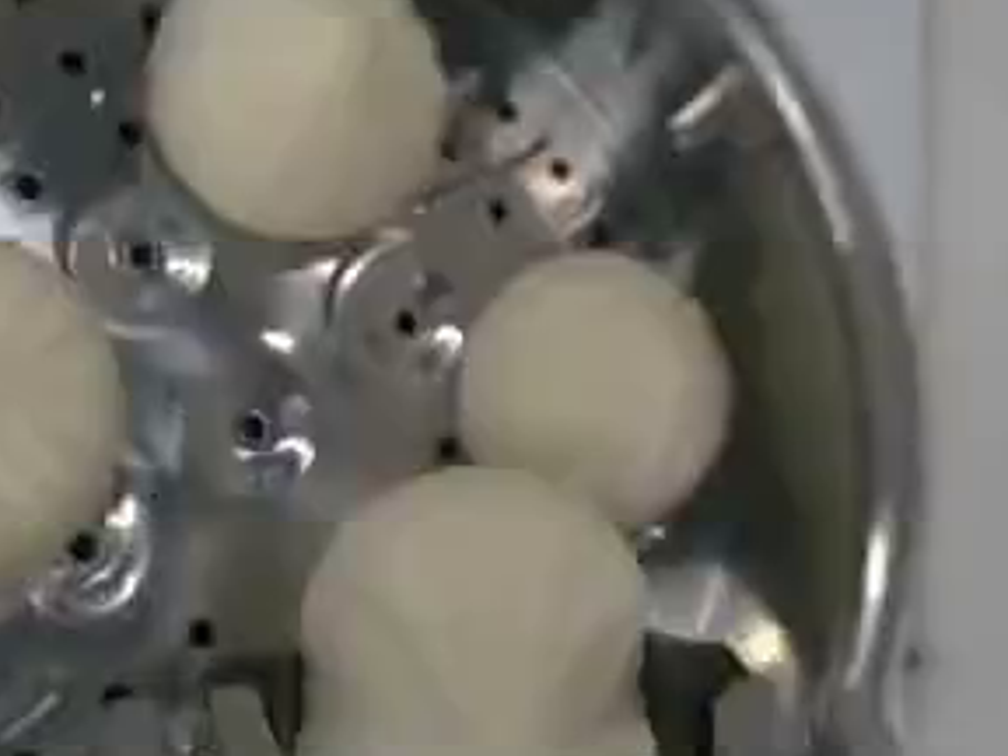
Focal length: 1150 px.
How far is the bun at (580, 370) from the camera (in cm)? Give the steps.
Actual size ≈ 6.8 cm
Endpoints: (476, 325), (723, 433)
Size in the image = √((723 - 476)² + (433 - 325)²) = 270 px
Distance = focal length · actual size / size in the image = 1150 · 6.8 / 270 = 29.0 cm
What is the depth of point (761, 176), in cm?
29.6
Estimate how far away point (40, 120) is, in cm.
28.5
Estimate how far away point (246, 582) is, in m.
0.283
